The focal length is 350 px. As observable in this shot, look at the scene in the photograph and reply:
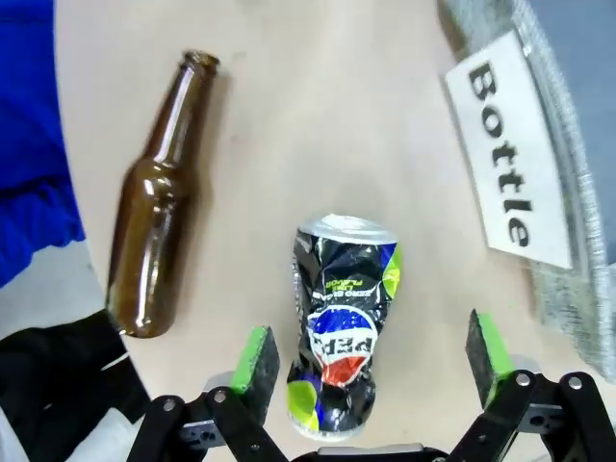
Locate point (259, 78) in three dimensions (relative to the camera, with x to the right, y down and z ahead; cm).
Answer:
(-3.1, -10.1, 20.7)

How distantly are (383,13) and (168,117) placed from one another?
0.150 meters

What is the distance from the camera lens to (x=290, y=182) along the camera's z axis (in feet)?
0.707

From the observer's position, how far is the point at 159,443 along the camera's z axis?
76 millimetres

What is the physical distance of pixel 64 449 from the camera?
41.7 centimetres

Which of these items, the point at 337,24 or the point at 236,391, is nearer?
the point at 236,391

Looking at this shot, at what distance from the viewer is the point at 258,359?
0.115 meters

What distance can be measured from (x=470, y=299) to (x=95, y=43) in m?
0.345

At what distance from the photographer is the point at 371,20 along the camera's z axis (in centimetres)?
19.1

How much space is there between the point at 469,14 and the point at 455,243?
0.140 metres

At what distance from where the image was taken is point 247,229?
0.736ft

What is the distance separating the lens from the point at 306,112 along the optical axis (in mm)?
207

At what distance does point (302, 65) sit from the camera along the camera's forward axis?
7.96 inches

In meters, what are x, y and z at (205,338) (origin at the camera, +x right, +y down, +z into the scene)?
(-0.076, 0.075, 0.243)

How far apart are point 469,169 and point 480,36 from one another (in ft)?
0.273

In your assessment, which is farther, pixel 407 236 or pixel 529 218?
pixel 407 236

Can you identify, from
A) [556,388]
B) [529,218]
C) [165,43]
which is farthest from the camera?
[165,43]

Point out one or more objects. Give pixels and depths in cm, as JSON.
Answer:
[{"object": "black-blue can", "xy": [346, 308], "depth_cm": 16.7}]
